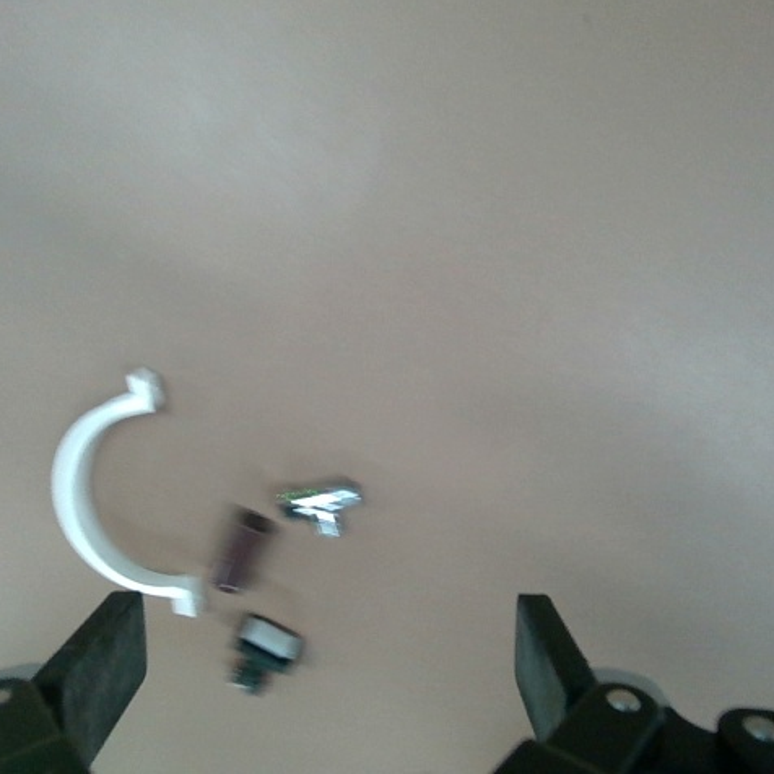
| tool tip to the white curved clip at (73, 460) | 402 mm |
